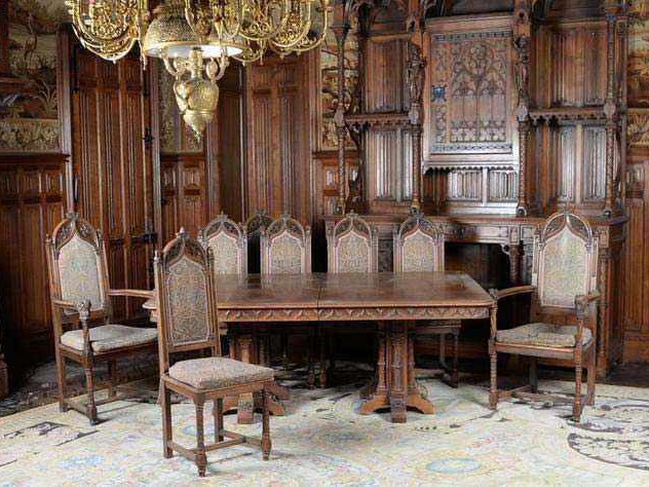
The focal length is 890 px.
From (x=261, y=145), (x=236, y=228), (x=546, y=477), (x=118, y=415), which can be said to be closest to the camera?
(x=546, y=477)

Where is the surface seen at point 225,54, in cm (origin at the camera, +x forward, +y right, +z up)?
(463, -52, 98)

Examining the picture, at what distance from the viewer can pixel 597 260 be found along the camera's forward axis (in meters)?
5.81

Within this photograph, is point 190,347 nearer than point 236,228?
Yes

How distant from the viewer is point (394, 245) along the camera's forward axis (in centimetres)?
652

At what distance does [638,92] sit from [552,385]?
2.35 meters

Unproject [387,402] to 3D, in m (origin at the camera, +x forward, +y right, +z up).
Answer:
(5.52, 0.39, -0.98)

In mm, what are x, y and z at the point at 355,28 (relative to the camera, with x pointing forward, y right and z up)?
(7562, 266, 1828)

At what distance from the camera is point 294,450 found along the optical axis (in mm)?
4828

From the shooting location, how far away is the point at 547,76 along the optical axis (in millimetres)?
6947

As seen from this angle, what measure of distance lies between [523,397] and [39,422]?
3018 millimetres

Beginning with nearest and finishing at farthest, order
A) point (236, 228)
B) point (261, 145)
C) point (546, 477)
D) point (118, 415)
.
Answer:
point (546, 477) → point (118, 415) → point (236, 228) → point (261, 145)

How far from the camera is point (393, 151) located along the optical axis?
7.59 m

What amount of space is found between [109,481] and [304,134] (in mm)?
4533

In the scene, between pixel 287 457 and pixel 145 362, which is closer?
pixel 287 457

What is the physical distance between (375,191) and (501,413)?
2.71 meters

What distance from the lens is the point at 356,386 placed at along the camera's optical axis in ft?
20.4

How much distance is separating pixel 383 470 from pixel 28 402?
2.71 metres

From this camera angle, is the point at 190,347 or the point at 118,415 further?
the point at 118,415

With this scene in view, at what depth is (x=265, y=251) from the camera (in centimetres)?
670

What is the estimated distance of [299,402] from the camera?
581cm

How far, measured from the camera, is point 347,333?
6.09 meters

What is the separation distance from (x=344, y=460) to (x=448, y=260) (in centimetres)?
307
